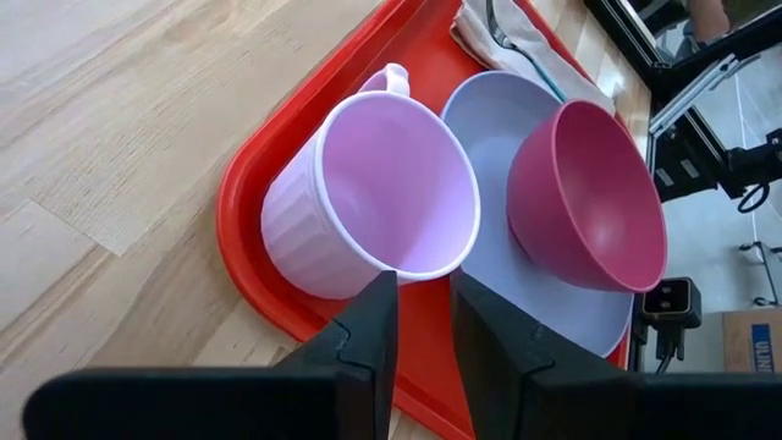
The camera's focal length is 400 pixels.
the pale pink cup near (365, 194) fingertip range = 14.5 centimeters
